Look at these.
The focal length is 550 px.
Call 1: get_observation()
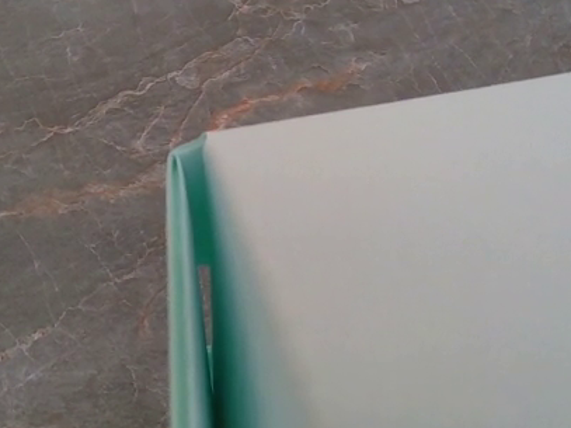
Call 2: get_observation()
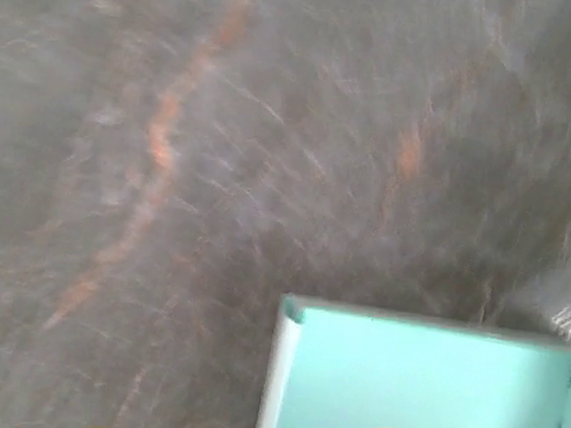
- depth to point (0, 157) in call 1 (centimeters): 20.9
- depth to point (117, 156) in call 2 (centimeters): 24.7
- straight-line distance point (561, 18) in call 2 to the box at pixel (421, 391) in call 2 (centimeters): 18.3
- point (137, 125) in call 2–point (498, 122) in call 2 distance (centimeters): 16.5
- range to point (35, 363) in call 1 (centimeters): 18.9
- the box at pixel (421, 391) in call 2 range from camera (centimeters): 27.0
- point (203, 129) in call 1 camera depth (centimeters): 23.6
